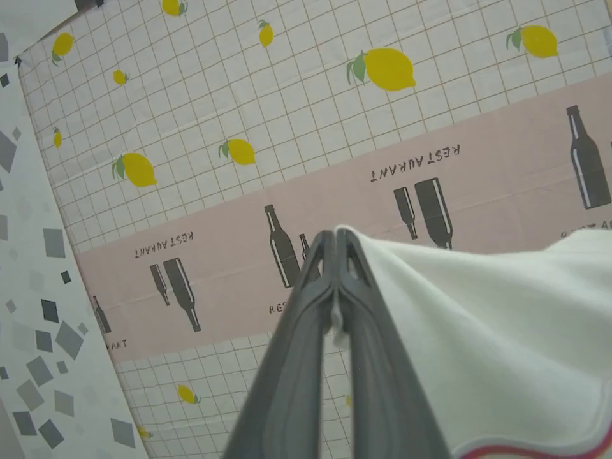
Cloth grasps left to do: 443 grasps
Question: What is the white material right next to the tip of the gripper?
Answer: A white cloth

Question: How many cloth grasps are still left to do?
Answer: There are 443 grasps left to do.

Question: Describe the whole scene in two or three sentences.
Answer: A grey gripper points into the view, with a white cloth with a reddish edge at its tip. Behind it is a pale sheet with a grid pattern, yellow lemons and a pinkish band printed with dark bottles and upside-down lettering. On the left is a white surface scattered with grey squares.

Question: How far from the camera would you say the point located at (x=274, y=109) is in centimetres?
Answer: The range from the camera to the point located at (x=274, y=109) is 63.7 centimeters.

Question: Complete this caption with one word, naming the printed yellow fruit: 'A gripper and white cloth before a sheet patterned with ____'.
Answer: Lemons

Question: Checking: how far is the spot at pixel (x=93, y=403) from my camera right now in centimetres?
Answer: The range from the camera to the spot at pixel (x=93, y=403) is 88.6 centimeters.

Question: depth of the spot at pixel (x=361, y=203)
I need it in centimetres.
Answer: The spot at pixel (x=361, y=203) lies at roughly 61.8 centimeters from the camera.

